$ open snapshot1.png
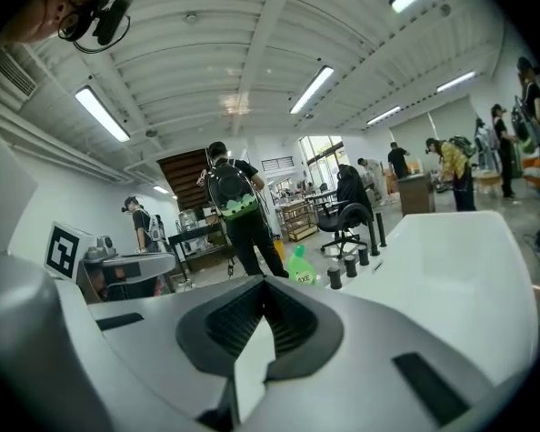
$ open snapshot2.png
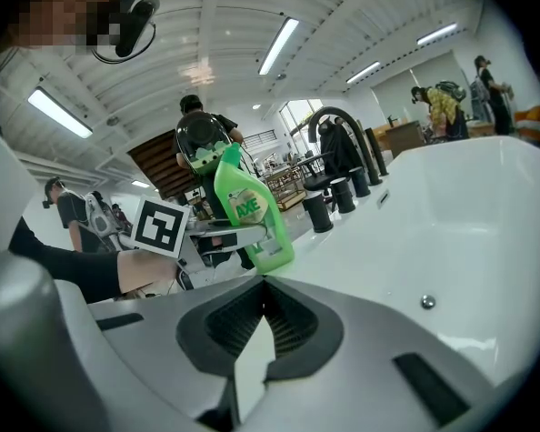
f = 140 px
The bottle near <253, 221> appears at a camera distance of 0.23 meters.
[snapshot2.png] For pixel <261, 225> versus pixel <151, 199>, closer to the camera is pixel <151, 199>.
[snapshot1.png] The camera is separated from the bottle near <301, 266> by 0.42 meters.
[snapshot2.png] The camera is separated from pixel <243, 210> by 0.22 meters.
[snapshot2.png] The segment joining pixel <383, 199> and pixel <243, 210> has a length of 0.42 meters.
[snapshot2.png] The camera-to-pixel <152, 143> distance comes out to 2.41 meters.
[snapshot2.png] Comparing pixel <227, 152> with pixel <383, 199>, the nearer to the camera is pixel <227, 152>.
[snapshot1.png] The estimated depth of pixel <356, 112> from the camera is 3.16 meters.
